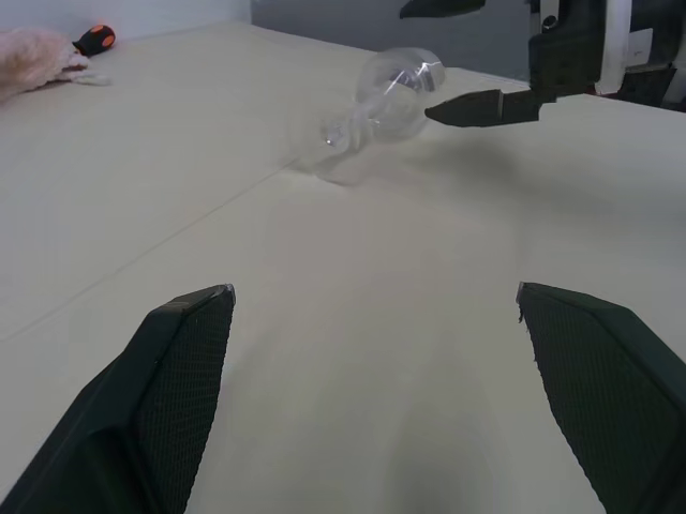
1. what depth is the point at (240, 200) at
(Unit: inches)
Looks like 10.8 in.
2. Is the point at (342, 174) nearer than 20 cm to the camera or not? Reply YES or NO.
NO
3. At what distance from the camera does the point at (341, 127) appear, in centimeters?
I'd say 28.8 cm.
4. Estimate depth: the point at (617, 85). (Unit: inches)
Around 8.8 in.
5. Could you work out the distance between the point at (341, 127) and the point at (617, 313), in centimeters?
Looks like 24.1 cm.
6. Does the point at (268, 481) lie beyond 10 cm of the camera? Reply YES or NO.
YES
